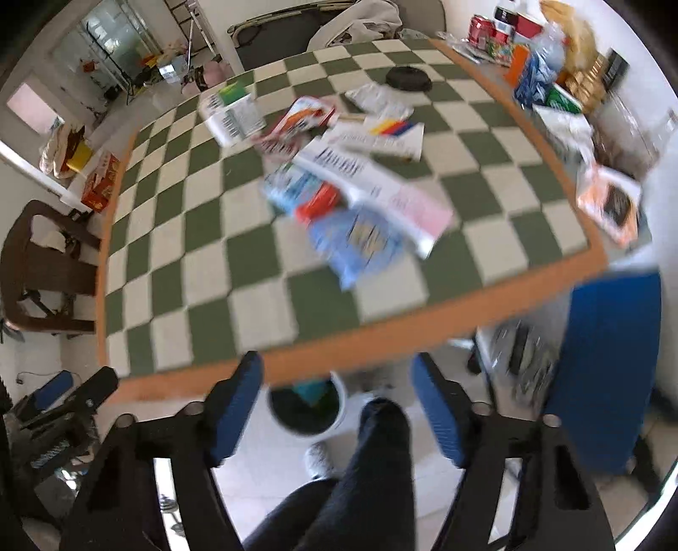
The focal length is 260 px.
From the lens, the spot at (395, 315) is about 29.5 cm away.
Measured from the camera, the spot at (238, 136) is 39.0 cm away.
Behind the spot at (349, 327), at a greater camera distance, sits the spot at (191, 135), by 14.6 cm.
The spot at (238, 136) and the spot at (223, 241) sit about 20.8 cm from each other.
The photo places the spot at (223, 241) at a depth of 35.3 cm.
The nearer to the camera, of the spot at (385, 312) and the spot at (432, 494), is the spot at (385, 312).
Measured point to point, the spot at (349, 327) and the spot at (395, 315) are 5.4 cm apart.
